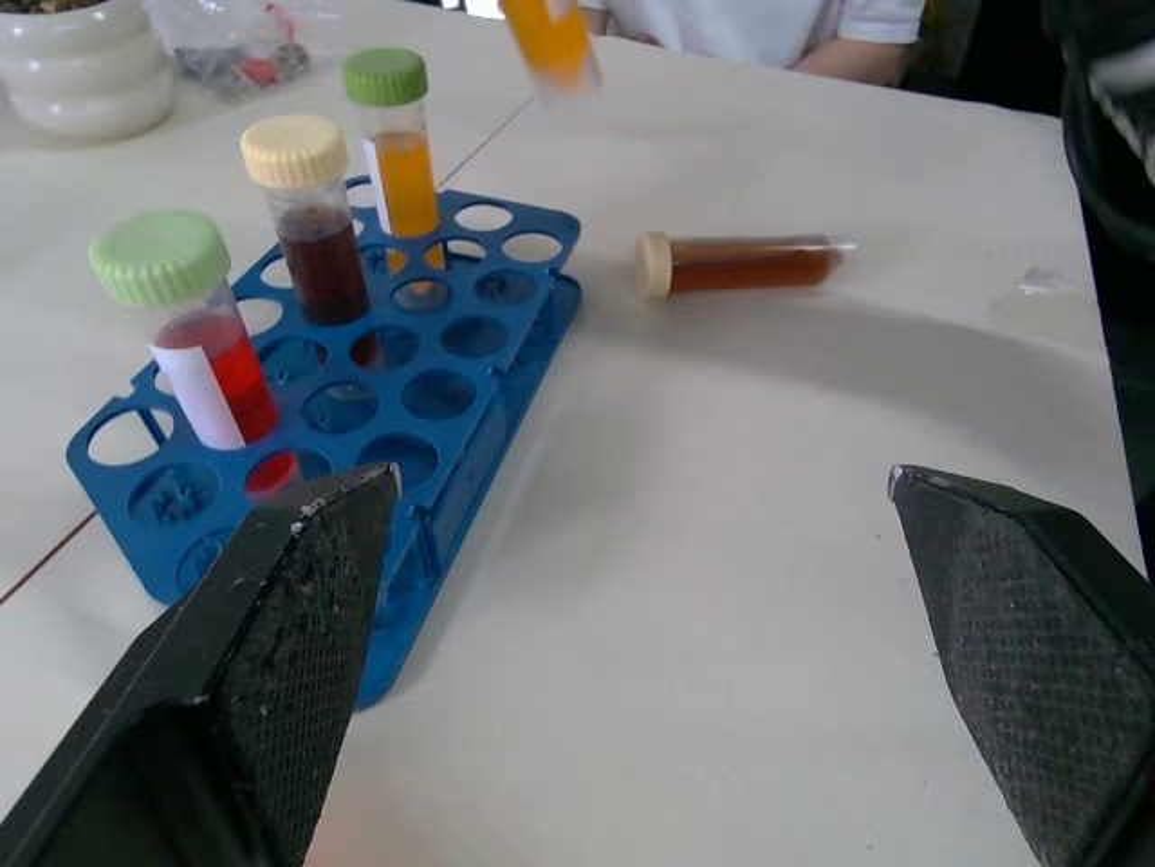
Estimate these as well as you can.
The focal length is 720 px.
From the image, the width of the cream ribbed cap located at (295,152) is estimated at 3.4 cm.
